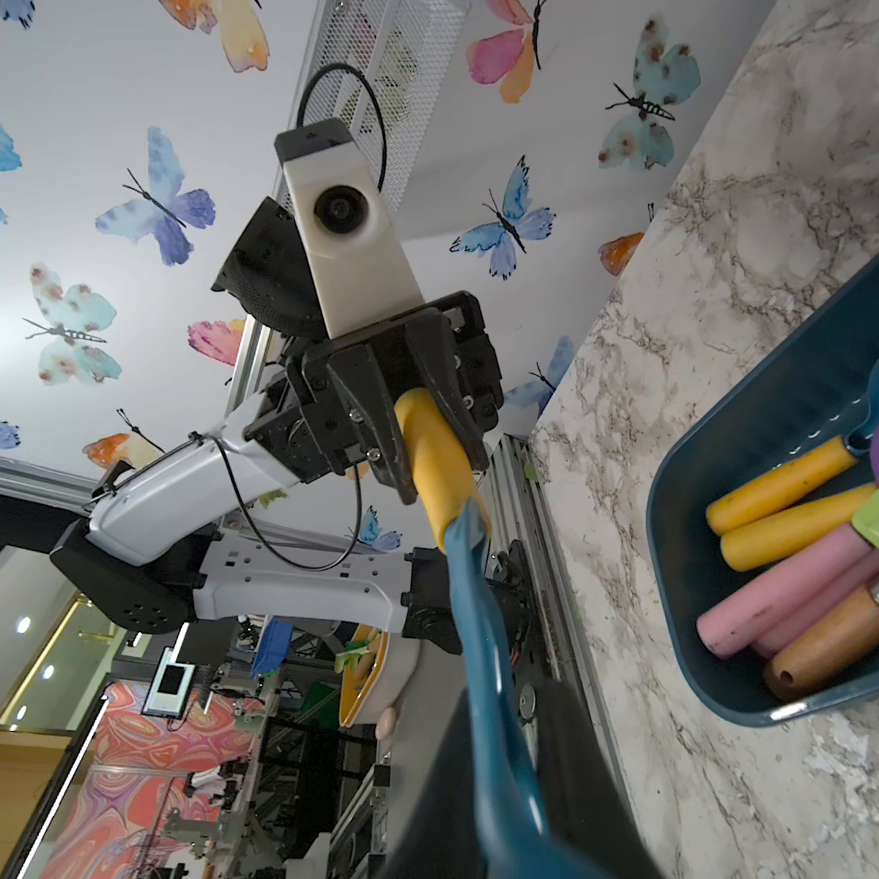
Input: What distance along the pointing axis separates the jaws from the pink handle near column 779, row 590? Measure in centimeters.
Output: Approximately 14.1cm.
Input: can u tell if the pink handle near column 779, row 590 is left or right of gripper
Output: Right.
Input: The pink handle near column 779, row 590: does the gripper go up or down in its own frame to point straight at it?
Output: Down.
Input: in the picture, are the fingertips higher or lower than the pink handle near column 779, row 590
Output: Lower.
